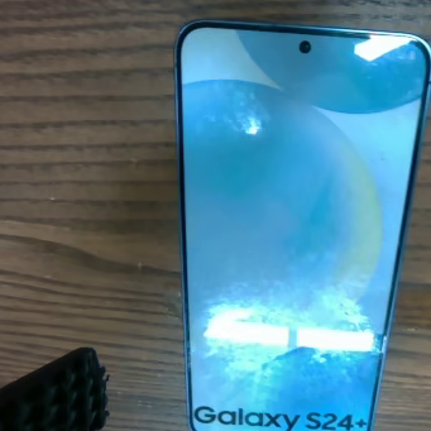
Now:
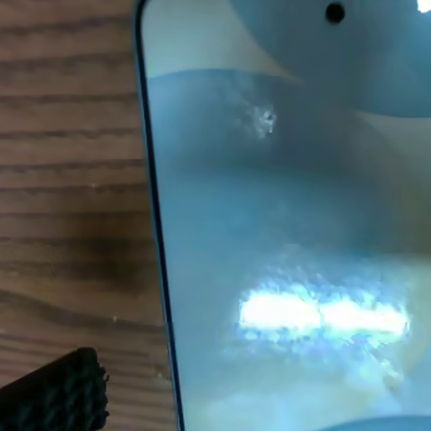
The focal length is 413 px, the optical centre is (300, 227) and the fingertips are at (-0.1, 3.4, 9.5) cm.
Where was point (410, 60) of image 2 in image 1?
[352, 76]
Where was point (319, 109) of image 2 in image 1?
[295, 107]
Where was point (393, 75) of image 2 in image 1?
[341, 86]
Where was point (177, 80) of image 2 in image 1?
[202, 87]
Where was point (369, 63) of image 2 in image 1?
[326, 79]
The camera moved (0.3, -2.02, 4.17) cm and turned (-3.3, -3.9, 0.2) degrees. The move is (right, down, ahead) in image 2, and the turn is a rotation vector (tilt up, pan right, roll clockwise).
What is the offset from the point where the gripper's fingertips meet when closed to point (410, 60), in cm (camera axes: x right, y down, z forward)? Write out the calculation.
Match in image 1: (352, 76)
Lens distortion: small
Without the rotation = (352, 76) rotated by (3.3, 3.9, -0.2) degrees = (382, 46)
Shift in x = 382 − 410 = -28 px
Pixels from centre = 382 − 300 = 82 px
Depth = (focal length × move right − pixels from centre × move ahead) / shift = (413 × 0.3 − 82 × 4.17) / (-28) = (123.9 − 341.94) / (-28) = -218.04 / (-28) = 7.8 cm
Right of the camera = (x − centre x) × depth / focal length = (410 − 300) × 7.8 / 413 = 2.1 cm
Down from the camera = (y − centre y) × depth / focal length = (60 − 227) × 7.8 / 413 = -3.2 cm
From the fingertips = (right, down, depth) − fingertips = (2.1, -3.2, 7.8) − (-0.1, 3.4, 9.5) = (2.2, -6.6, -1.7) cm
Would closing now pinch that exact spot? no
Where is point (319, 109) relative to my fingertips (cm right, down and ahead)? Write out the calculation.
Match in image 1: (295, 107)
Lens distortion: small
Without the rotation = (295, 107) rotated by (3.3, 3.9, -0.2) degrees = (323, 80)
Shift in y = 80 − 109 = -29 px
Pixels from centre = 80 − 227 = -147 px
Depth = (focal length × move down − pixels from centre × move ahead) / shift = (413 × (-2.02) − (-147) × 4.17) / (-29) = (-834.26 − (-612.99)) / (-29) = -221.27 / (-29) = 7.6 cm
Right of the camera = (x − centre x) × depth / focal length = (319 − 300) × 7.6 / 413 = 0.3 cm
Down from the camera = (y − centre y) × depth / focal length = (109 − 227) × 7.6 / 413 = -2.2 cm
From the fingertips = (right, down, depth) − fingertips = (0.3, -2.2, 7.6) − (-0.1, 3.4, 9.5) = (0.4, -5.6, -1.9) cm
Would closing now pinch that exact spot? no
